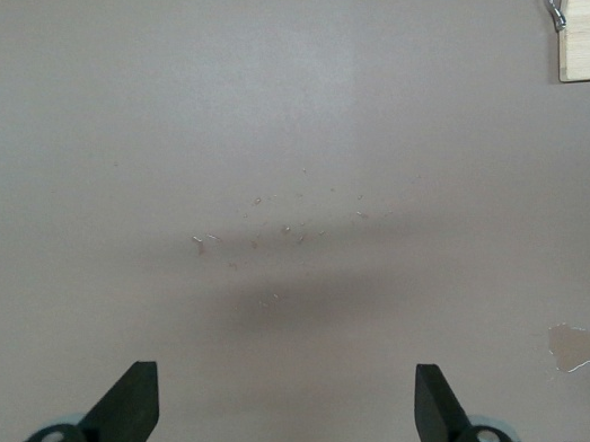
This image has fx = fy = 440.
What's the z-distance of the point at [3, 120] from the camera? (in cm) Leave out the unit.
51.8
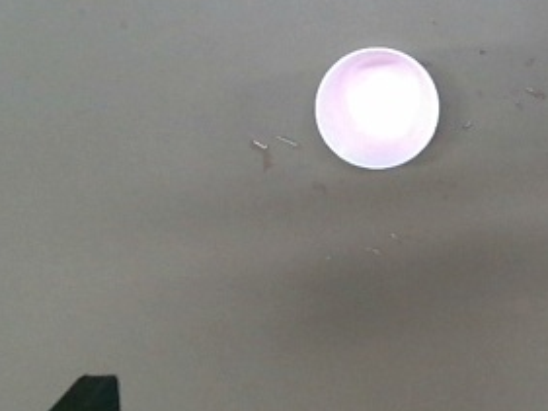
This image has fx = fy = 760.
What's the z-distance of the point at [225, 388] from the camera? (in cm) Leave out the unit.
62.1
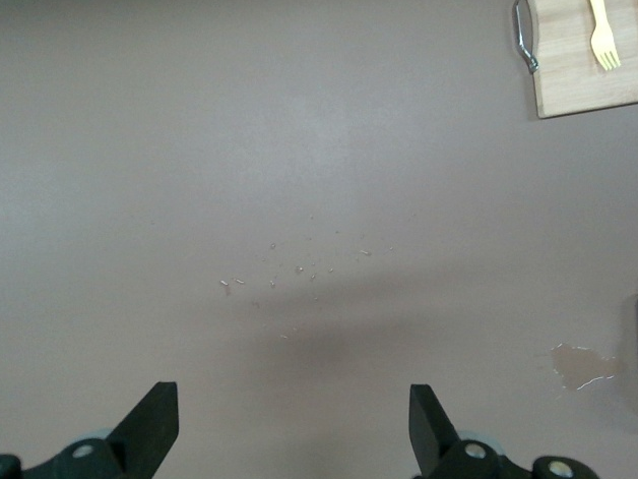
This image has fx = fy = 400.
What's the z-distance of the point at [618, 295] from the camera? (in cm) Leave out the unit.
54.0
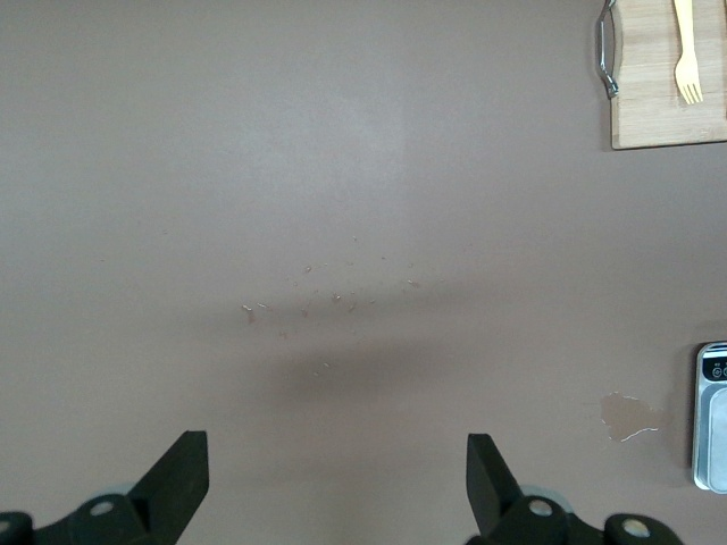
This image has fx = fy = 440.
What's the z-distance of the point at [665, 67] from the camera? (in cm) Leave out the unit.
50.9
